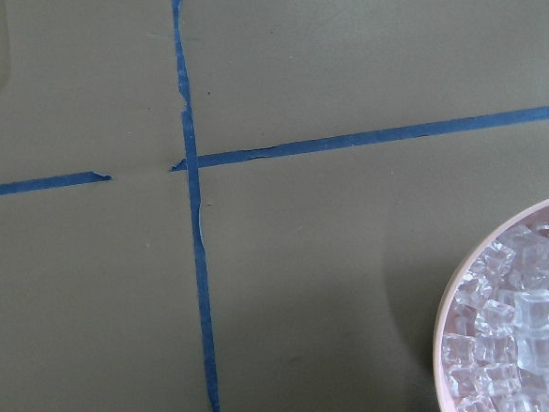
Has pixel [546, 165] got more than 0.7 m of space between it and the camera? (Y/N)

N

